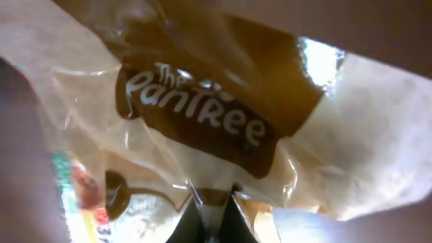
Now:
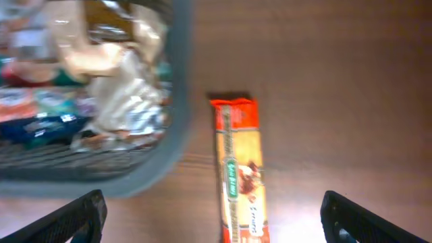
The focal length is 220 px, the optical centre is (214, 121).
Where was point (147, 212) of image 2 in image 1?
out of view
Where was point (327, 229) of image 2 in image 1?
on the gripper
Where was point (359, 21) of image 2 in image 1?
out of view
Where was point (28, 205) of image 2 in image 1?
out of view
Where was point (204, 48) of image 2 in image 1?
out of view
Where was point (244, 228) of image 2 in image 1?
out of view
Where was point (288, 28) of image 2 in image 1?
out of view
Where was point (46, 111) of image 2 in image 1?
out of view
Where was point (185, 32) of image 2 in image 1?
out of view
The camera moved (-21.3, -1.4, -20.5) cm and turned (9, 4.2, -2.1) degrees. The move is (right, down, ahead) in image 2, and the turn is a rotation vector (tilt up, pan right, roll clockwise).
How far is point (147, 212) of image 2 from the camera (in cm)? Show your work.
Same point in image 1: out of view, so can't triangulate
Depth ≈ 44.1 cm
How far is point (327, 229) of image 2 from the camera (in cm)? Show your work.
Same point in image 1: it moves with the camera, so can't triangulate
Depth ≈ 9.0 cm
